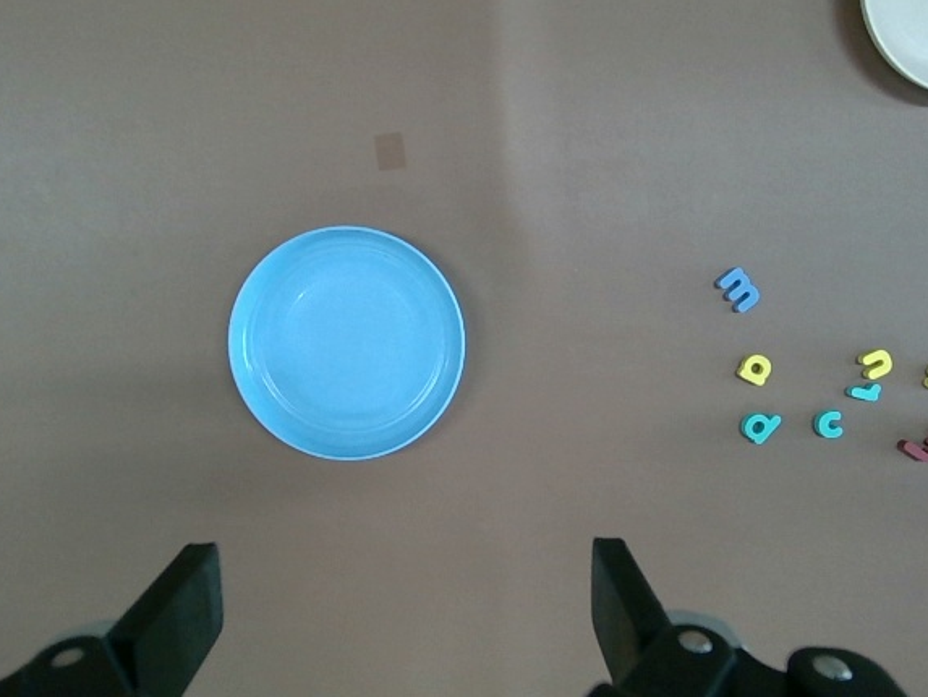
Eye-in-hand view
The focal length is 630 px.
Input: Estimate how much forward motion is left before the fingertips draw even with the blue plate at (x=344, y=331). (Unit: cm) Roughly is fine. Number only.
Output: 38
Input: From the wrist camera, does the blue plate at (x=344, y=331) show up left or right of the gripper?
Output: left
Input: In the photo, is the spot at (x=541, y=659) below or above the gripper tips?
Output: below
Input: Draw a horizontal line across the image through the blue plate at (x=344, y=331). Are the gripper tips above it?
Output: no
